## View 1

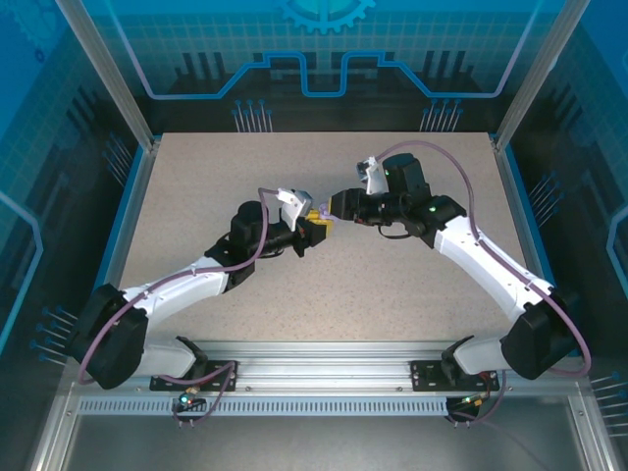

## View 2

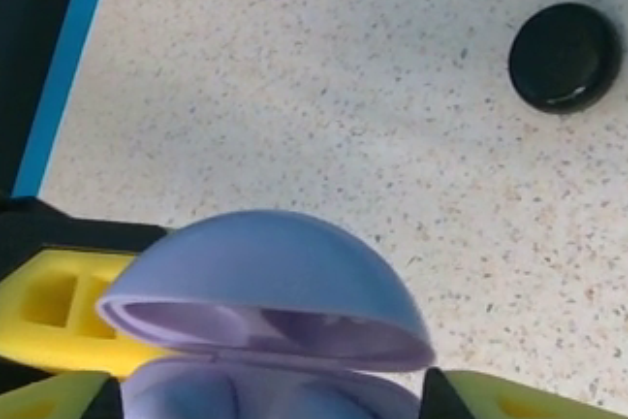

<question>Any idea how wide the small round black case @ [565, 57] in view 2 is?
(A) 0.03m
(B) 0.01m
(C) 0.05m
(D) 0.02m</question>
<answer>C</answer>
